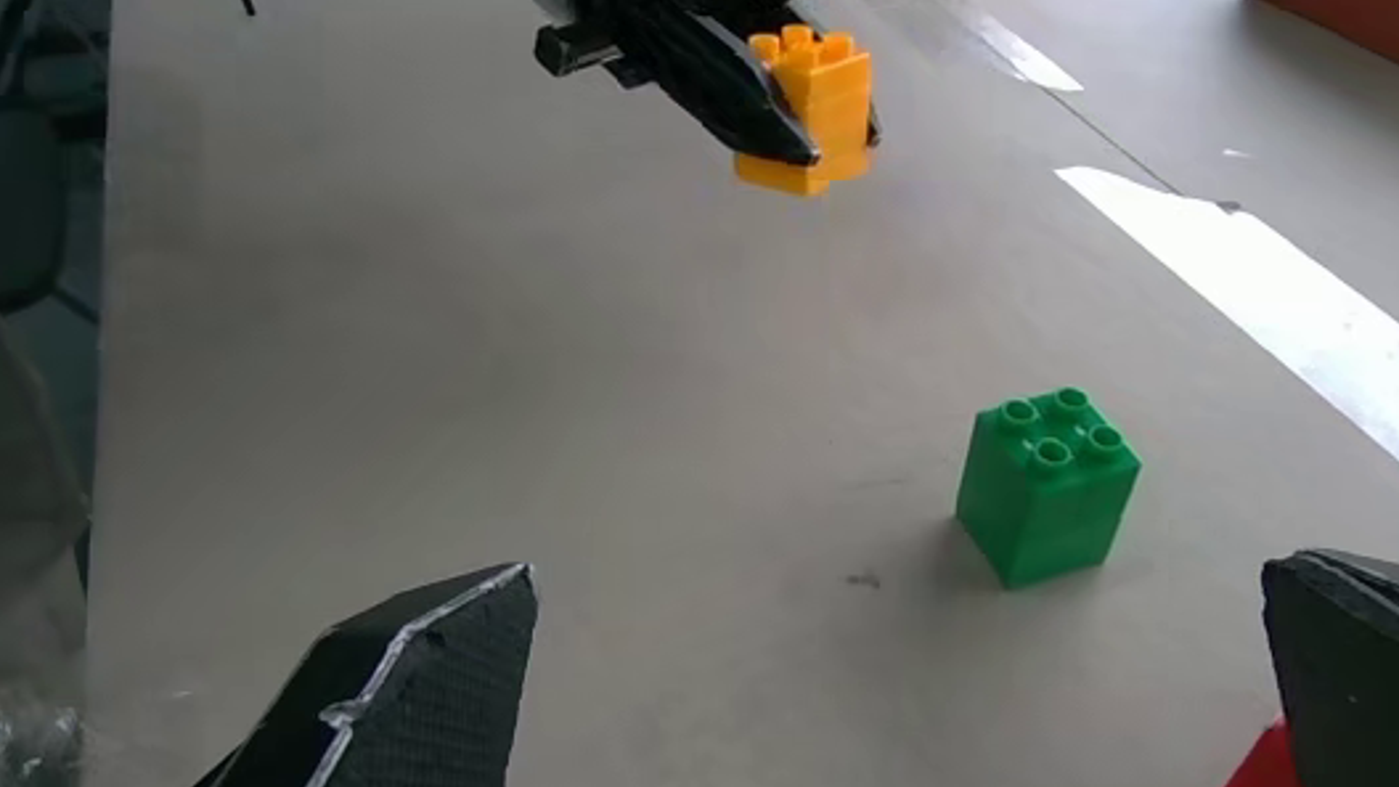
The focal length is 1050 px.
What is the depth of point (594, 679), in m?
0.244
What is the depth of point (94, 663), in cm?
24.1
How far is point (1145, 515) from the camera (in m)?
0.293
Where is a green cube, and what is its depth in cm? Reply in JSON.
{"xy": [1050, 470], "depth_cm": 25.0}
